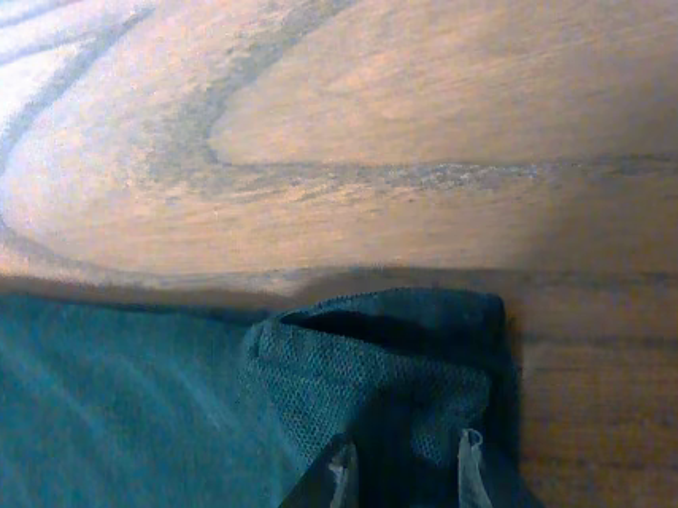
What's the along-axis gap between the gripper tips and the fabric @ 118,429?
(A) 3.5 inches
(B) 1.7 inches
B

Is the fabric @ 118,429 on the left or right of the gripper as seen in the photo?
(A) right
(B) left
B

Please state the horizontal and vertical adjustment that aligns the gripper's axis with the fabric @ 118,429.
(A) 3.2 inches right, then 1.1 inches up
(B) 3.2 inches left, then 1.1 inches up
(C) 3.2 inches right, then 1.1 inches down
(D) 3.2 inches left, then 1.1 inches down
D

